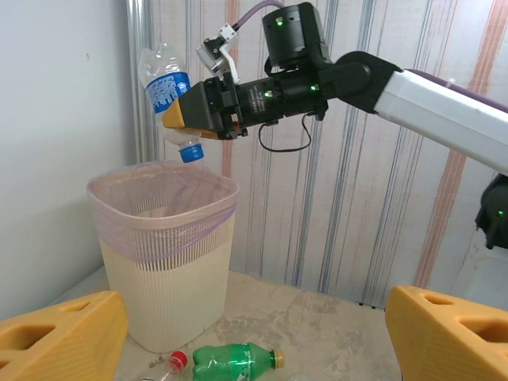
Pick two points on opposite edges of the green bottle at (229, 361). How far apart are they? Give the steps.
Physical span ≈ 15.5 cm
Edges: (194, 361), (283, 361)
Apparent span = 283 − 194 = 89 px
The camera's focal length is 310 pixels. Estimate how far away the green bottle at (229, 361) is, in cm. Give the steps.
Depth = focal length × physical span / apparent span = 310 × 15.5 / 89 = 54.0 cm
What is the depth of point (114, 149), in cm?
87.1
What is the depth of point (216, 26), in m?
0.729
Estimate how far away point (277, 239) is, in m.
0.849
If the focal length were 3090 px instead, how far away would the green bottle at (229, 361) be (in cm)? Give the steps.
Depth = focal length × physical span / apparent span = 3090 × 15.5 / 89 = 538.1 cm
